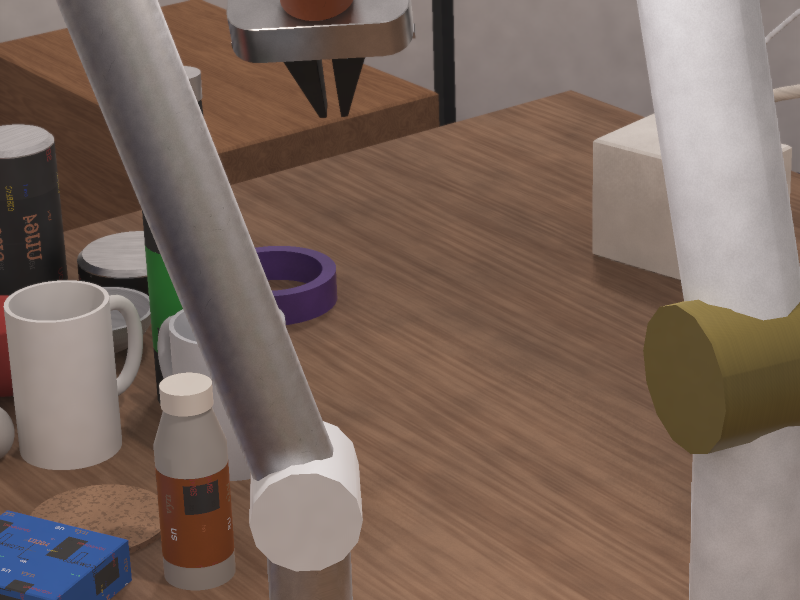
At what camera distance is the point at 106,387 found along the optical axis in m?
1.44

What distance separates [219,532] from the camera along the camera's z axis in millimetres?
1298

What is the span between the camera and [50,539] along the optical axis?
1.31 m

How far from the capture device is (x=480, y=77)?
456.0 cm

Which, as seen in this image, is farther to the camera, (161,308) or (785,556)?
(161,308)

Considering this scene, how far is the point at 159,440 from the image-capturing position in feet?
4.20

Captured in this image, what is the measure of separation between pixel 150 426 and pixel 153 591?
213 mm

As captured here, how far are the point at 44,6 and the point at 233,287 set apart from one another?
144.48 inches

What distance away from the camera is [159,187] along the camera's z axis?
107.5cm

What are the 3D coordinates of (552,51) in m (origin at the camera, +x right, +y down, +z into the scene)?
(0.306, -0.499, 4.512)

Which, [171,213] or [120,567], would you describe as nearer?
[171,213]

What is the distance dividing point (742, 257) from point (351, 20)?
455mm

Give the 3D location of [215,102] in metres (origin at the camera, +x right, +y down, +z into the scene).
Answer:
(-0.282, -0.302, 3.436)

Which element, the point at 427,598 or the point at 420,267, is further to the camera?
the point at 420,267

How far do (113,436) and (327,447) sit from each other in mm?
345

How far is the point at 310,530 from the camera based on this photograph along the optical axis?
3.747 feet

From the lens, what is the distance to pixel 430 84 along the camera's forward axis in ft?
15.04
